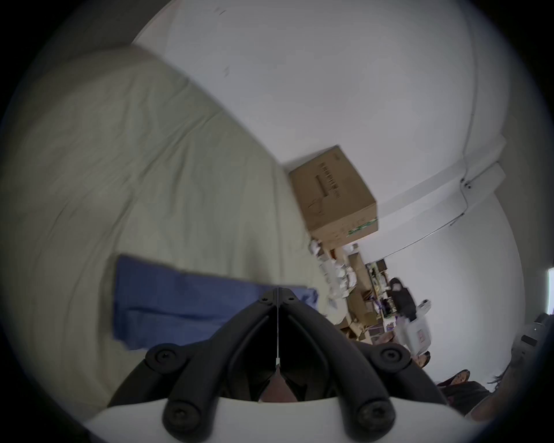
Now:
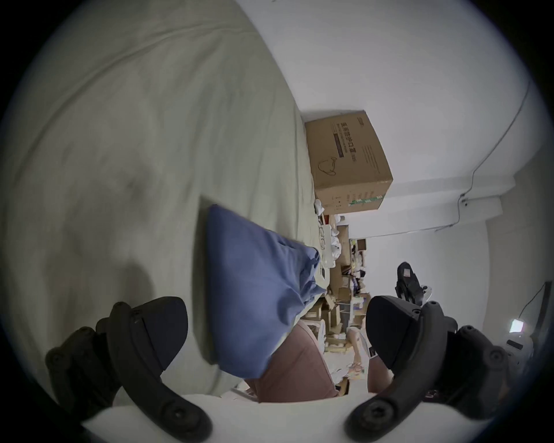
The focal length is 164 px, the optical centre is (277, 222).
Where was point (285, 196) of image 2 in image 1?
[265, 252]
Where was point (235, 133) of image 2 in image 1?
[212, 224]
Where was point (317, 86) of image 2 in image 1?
[289, 137]
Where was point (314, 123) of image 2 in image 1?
[298, 170]
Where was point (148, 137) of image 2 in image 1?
[163, 247]
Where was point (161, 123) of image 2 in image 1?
[167, 237]
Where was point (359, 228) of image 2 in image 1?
[373, 250]
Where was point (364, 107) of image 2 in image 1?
[337, 141]
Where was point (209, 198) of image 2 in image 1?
[201, 270]
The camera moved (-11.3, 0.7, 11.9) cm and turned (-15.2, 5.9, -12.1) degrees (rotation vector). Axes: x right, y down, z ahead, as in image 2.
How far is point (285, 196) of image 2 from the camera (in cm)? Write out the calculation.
Match in image 1: (265, 252)
Lens distortion: small
Corrected for the turn = (265, 252) rotated by (15.2, -5.9, 12.1) degrees = (247, 204)
Disparity in x = 247 − 285 = -38 px
Pixels from centre = 247 − 277 = -30 px
Depth = (focal length × move right − pixels from centre × move ahead) / disparity = (164 × (-11.3) − (-30) × 11.9) / (-38) = (-1853.2 − (-357)) / (-38) = -1496.2 / (-38) = 39.4 cm
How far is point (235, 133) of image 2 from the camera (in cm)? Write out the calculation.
Match in image 1: (212, 224)
Lens distortion: too large to triangulate
Estimated depth ≈ 21.1 cm
